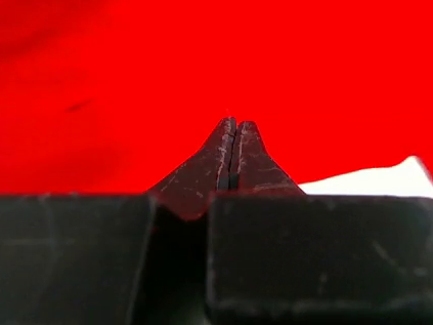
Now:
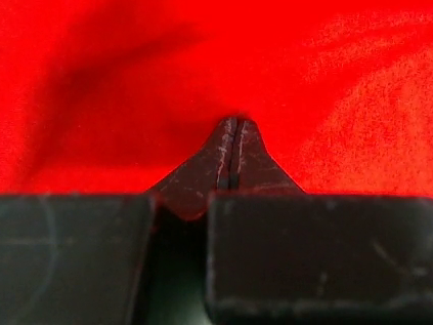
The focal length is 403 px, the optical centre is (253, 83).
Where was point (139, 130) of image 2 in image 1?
[41, 83]
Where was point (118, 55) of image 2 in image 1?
[22, 31]
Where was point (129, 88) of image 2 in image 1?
[32, 54]
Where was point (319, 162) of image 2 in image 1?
[167, 99]
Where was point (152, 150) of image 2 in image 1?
[50, 96]
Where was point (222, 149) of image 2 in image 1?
on the gripper
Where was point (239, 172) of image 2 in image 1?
on the gripper
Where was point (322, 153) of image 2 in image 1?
[168, 92]
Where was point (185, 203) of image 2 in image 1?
on the gripper
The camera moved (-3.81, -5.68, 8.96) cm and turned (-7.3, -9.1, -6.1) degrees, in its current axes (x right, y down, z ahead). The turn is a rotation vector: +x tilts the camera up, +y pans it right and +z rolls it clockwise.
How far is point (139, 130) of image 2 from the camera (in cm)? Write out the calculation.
Same point in image 1: (41, 83)
Lens distortion: small
Without the rotation = (41, 83) rotated by (7.3, 9.1, 6.1) degrees = (119, 15)
Parallax in y = 15 - 130 = -115 px
Pixels from centre = 15 - 83 = -68 px
Depth = (focal length · move down - pixels from centre · move ahead) / parallax = (403 · (-5.68) - (-68) · 8.96) / (-115) = (-2289.04 - (-609.28)) / (-115) = -1679.76 / (-115) = 14.6 cm
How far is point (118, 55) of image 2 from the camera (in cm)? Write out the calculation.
Same point in image 1: (22, 31)
Lens distortion: small
Without the rotation = (22, 31) rotated by (7.3, 9.1, 6.1) degrees = (105, -37)
Parallax in y = -37 - 55 = -92 px
Pixels from centre = -37 - 83 = -120 px
Depth = (focal length · move down - pixels from centre · move ahead) / parallax = (403 · (-5.68) - (-120) · 8.96) / (-92) = (-2289.04 - (-1075.2)) / (-92) = -1213.84 / (-92) = 13.2 cm
